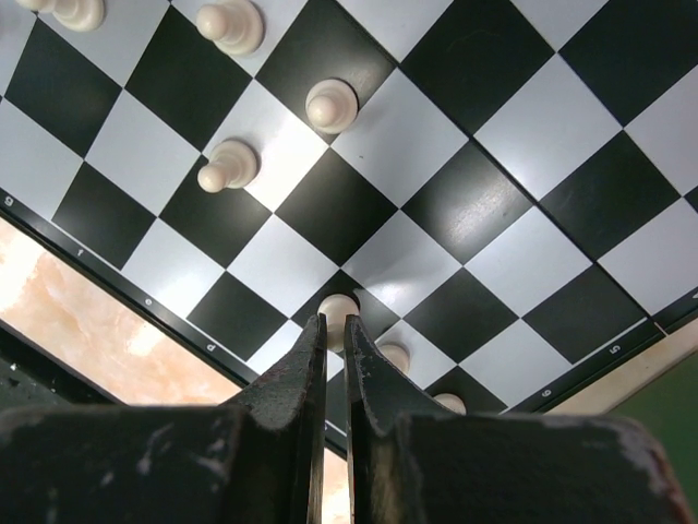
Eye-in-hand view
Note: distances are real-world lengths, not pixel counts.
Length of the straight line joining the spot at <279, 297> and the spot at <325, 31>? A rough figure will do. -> 9 centimeters.
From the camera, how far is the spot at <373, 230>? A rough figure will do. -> 15 centimeters.
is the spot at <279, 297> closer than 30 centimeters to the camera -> Yep.
